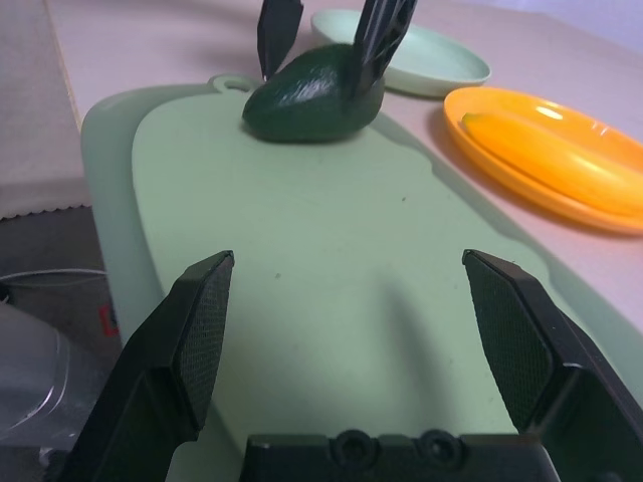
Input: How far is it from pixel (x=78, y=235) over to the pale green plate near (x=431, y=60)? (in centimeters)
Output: 111.8 cm
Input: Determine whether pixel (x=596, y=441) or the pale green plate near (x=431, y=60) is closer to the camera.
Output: pixel (x=596, y=441)
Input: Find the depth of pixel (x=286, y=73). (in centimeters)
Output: 23.4 cm
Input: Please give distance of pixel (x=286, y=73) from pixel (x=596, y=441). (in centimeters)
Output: 22.3 cm
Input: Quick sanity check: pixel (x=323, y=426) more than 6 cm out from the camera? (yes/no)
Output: yes
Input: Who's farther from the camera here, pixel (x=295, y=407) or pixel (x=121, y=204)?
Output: pixel (x=121, y=204)
